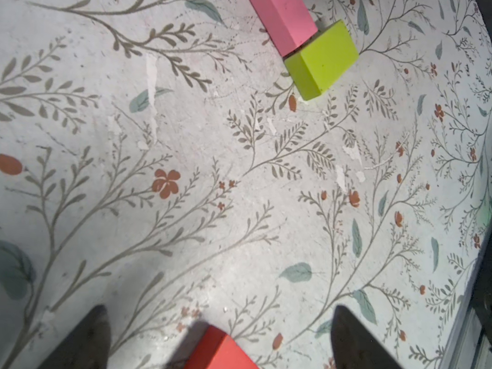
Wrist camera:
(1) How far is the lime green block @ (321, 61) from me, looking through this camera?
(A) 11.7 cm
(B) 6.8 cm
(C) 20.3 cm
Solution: C
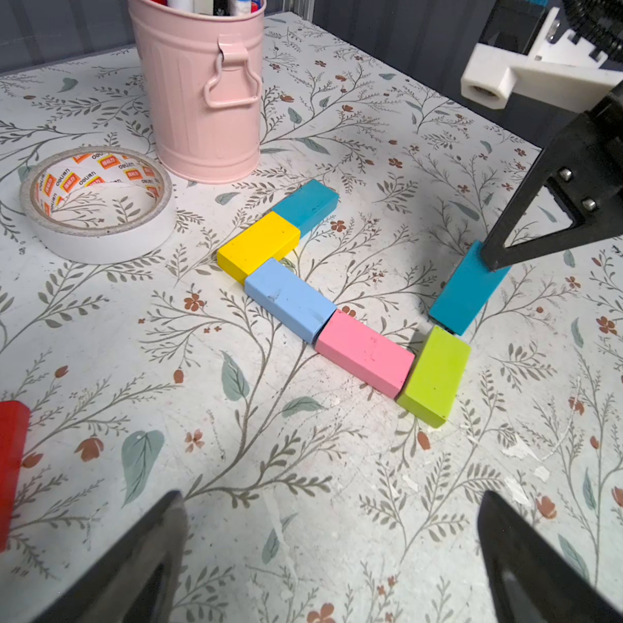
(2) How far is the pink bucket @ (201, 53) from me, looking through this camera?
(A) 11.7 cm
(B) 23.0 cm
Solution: B
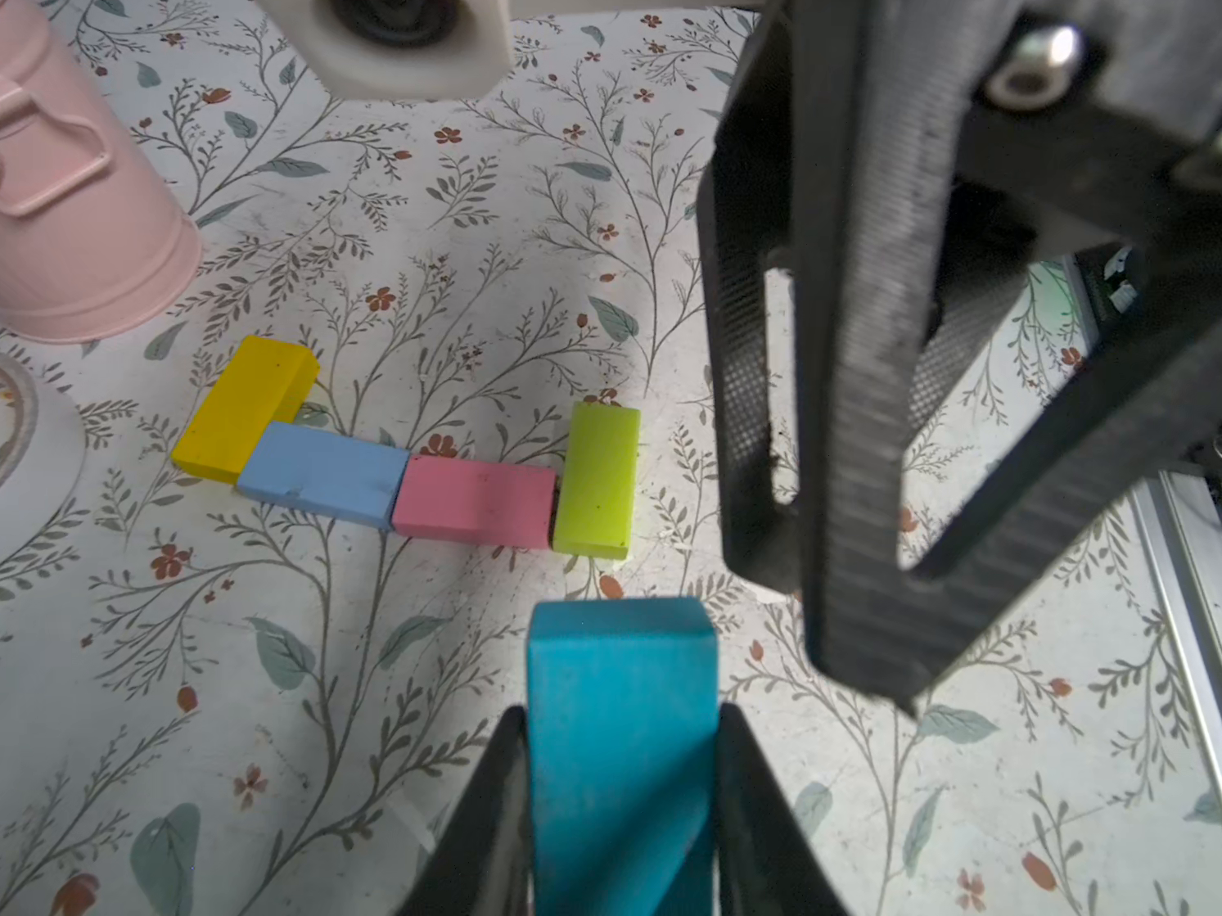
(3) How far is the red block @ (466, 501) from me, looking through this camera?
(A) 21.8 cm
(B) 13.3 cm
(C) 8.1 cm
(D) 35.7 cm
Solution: A
